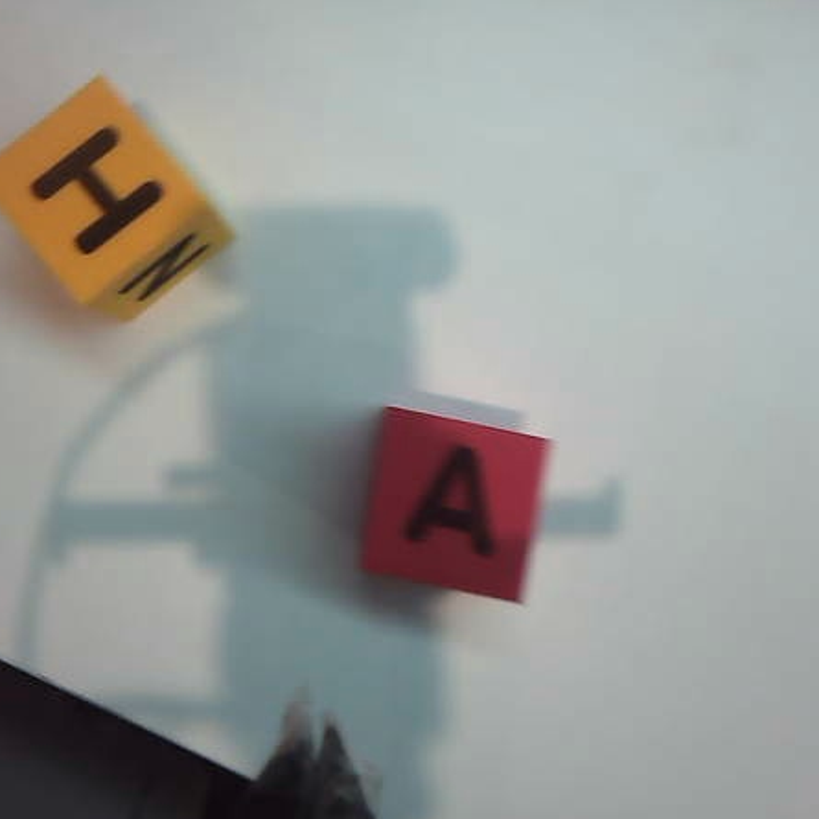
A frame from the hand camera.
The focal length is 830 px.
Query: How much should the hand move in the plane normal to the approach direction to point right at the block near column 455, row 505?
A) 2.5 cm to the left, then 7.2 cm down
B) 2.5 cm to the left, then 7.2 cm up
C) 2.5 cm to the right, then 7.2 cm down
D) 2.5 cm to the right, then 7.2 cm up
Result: C)
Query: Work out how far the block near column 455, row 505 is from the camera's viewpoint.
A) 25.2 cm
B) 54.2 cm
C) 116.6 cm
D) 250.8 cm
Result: A)
